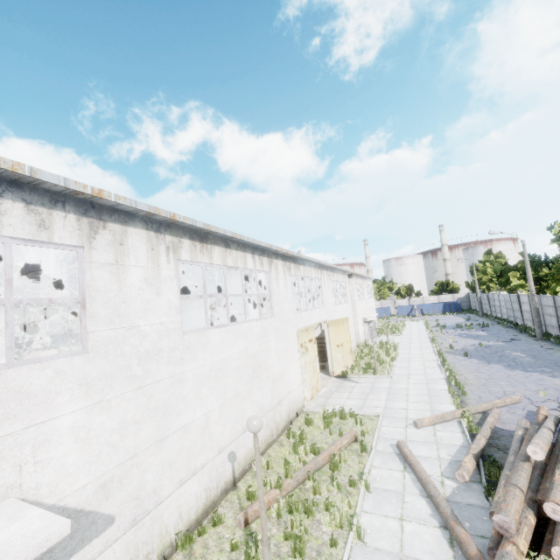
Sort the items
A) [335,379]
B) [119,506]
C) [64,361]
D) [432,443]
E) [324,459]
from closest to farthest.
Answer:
[64,361], [119,506], [324,459], [432,443], [335,379]

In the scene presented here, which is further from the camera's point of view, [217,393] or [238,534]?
[217,393]

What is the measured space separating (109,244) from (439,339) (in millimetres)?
31980

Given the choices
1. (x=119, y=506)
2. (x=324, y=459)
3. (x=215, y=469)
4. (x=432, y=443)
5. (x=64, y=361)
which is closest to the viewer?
(x=64, y=361)

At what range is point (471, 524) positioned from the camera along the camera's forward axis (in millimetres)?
6434

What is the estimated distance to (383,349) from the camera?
1025 inches

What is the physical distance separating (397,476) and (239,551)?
489 centimetres

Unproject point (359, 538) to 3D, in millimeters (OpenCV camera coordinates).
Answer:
(1781, 5815, 6297)

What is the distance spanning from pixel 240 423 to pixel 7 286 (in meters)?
7.41

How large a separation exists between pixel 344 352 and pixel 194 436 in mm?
14932

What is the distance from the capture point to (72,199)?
17.9 feet

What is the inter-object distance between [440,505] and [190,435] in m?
6.37

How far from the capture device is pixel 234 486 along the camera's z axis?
8695mm

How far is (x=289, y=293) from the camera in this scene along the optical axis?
1448cm

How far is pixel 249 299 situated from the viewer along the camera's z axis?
33188mm

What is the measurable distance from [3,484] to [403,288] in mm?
70612

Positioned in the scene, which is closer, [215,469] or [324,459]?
[215,469]

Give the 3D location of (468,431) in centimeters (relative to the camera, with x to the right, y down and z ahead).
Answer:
(707, 569, 1050)

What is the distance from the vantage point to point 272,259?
13.2 m

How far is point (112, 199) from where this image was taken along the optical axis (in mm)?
5797

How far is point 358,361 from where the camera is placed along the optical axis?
23.4 meters

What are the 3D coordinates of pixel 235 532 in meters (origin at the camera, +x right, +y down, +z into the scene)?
(-1.09, 6.23, 6.91)

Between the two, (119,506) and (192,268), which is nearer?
(119,506)
